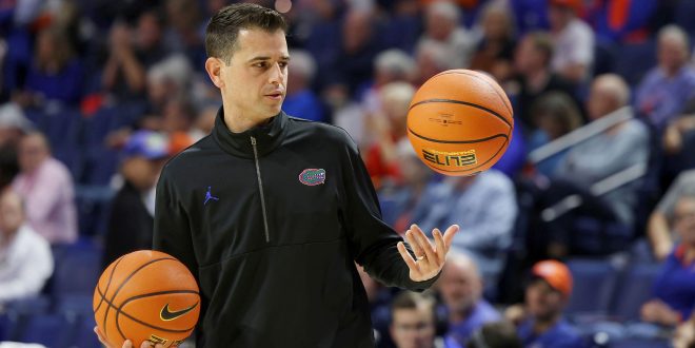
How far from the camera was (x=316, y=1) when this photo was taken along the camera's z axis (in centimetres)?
2437

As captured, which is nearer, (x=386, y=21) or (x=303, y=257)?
(x=303, y=257)

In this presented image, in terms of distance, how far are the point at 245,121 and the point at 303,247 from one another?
486 mm

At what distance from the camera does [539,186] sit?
52.7 ft

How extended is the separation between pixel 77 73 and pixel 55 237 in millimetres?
6779

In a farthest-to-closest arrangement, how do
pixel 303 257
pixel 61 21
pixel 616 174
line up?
pixel 61 21
pixel 616 174
pixel 303 257

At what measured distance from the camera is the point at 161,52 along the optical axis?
24.2 metres

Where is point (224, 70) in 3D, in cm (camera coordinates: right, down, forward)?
(-38, -32, 671)

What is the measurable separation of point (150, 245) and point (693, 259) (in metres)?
3.38

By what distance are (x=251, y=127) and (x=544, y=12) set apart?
15064 millimetres

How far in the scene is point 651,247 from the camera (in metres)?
15.7

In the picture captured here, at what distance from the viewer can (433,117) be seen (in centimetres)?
698

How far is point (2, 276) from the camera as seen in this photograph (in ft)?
53.2

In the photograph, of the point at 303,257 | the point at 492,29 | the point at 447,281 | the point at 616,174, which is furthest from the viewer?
the point at 492,29

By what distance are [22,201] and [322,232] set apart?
10220 millimetres

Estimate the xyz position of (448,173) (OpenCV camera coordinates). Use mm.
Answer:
(321, -2, 6973)

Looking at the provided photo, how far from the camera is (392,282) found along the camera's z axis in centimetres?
666

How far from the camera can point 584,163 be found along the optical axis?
1698 centimetres

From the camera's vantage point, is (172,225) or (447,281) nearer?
(172,225)

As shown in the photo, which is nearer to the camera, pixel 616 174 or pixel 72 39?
pixel 616 174

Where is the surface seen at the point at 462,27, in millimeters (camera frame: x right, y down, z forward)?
(1168, -1477, 22109)

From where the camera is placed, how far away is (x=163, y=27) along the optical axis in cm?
2519

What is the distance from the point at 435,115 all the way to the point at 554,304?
599 centimetres
